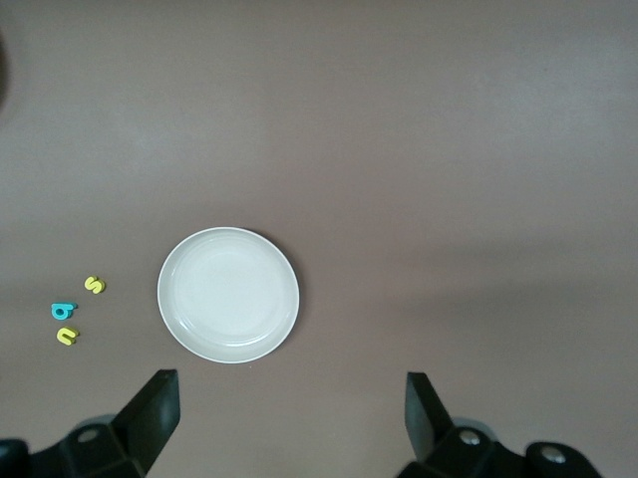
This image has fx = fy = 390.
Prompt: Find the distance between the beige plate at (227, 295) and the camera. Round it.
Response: Around 56 centimetres.

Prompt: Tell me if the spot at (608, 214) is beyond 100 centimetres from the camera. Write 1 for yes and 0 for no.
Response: 0

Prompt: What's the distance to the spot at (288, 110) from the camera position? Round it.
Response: Depth: 52 centimetres.

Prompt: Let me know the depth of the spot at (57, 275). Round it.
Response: About 56 centimetres.

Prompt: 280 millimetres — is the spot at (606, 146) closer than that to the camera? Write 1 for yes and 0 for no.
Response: 0

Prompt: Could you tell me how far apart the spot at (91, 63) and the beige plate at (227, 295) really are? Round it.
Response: Straight line: 36 centimetres.

